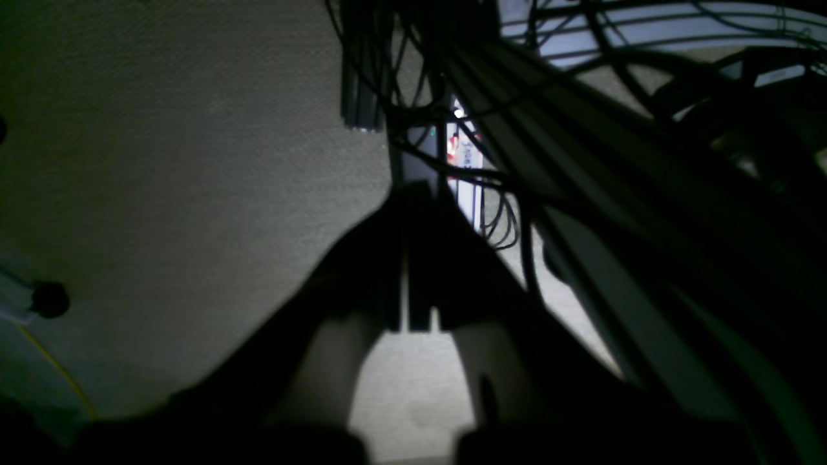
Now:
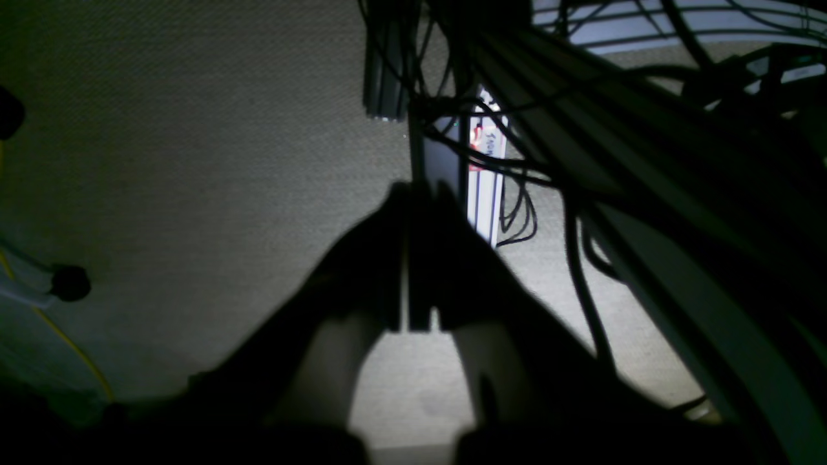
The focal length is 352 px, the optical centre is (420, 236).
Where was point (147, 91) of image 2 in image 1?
[124, 105]
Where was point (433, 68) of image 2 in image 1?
[409, 79]
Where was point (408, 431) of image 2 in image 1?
[400, 444]
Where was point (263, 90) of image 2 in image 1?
[240, 102]
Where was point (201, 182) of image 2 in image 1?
[181, 195]
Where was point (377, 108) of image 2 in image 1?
[355, 119]
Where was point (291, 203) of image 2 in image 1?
[272, 215]
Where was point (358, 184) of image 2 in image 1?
[339, 195]
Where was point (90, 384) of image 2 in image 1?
[72, 403]
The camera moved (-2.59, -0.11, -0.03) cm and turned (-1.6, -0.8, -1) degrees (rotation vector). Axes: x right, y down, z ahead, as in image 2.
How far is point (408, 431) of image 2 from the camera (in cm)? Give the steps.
Same point in image 1: (400, 444)
Lens distortion: small
Corrected for the turn = (400, 444) rotated by (1.6, 0.8, 1) degrees = (402, 430)
Shift in x = 402 - 408 = -6 px, too small to triangulate
Depth by eye: about 135.2 cm
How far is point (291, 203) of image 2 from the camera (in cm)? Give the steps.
Same point in image 1: (272, 215)
Lens distortion: small
Corrected for the turn = (272, 215) rotated by (1.6, 0.8, 1) degrees = (278, 203)
Shift in x = 278 - 291 = -13 px
Pixels from centre = 278 - 420 = -142 px
Depth = (focal length * move right - pixels from centre * move ahead) / shift = (352 * (-2.59) - (-142) * (-0.03)) / (-13) = (-911.68 - 4.26) / (-13) = -915.94 / (-13) = 70.5 cm
